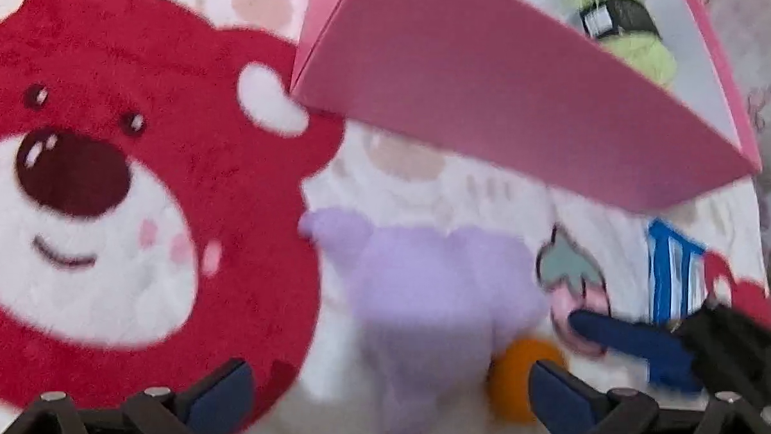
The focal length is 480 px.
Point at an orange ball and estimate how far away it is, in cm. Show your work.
Pixel: (509, 371)
Edge pixels: (498, 418), (542, 340)
Size in the image = sqrt((542 - 498)**2 + (418 - 340)**2) = 90 px
Physical size ~ 4.3 cm
Depth = focal length * physical size / size in the image = 480 * 4.3 / 90 = 22.9 cm
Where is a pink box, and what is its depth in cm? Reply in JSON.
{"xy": [420, 46], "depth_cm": 18.4}
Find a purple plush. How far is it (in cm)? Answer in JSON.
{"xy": [438, 304], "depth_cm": 19.7}
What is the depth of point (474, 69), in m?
0.195
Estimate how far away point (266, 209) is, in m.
0.207
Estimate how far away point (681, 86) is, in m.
0.319
